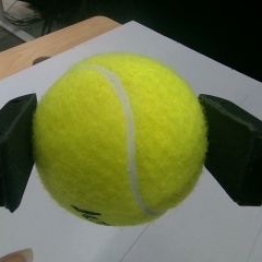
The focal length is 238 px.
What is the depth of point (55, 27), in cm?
193.2
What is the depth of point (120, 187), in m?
0.079
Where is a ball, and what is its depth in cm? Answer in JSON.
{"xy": [118, 140], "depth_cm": 7.5}
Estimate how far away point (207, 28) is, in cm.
97.4
